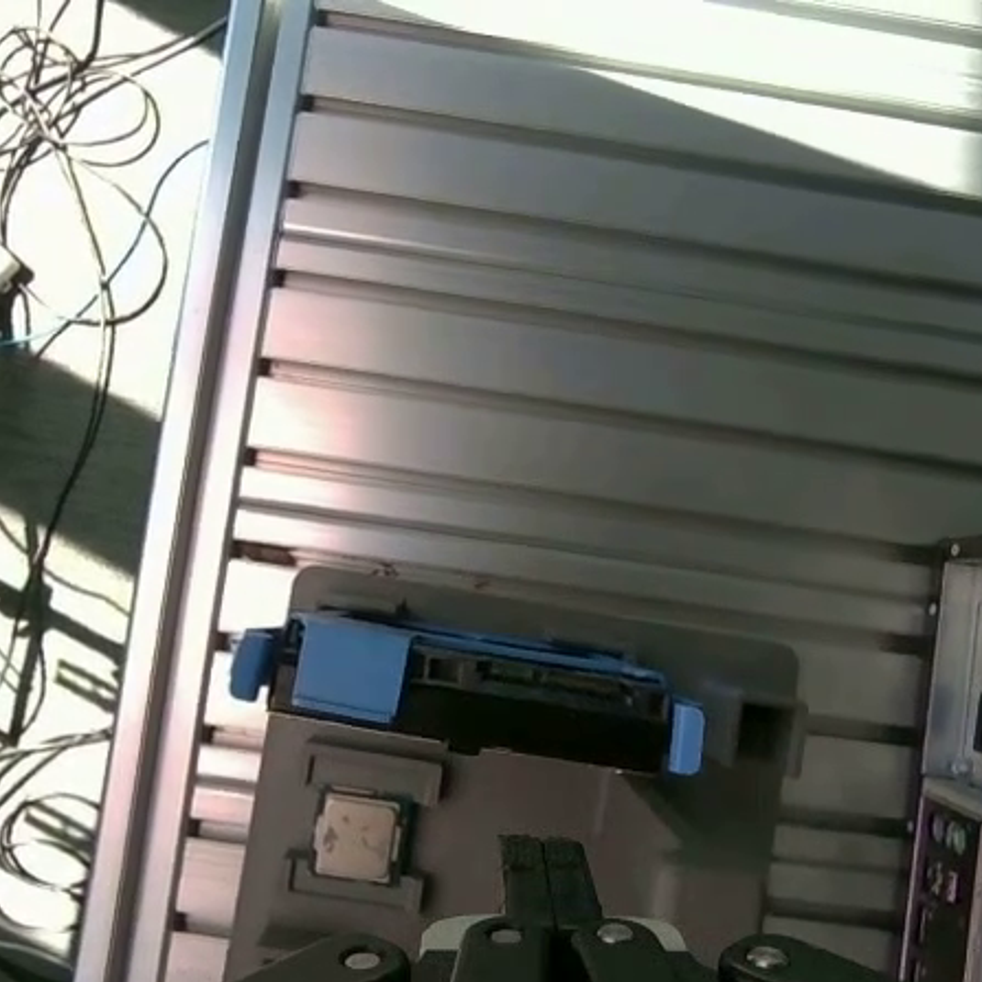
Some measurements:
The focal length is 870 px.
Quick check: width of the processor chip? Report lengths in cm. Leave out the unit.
3.4
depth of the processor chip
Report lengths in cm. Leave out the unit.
34.8
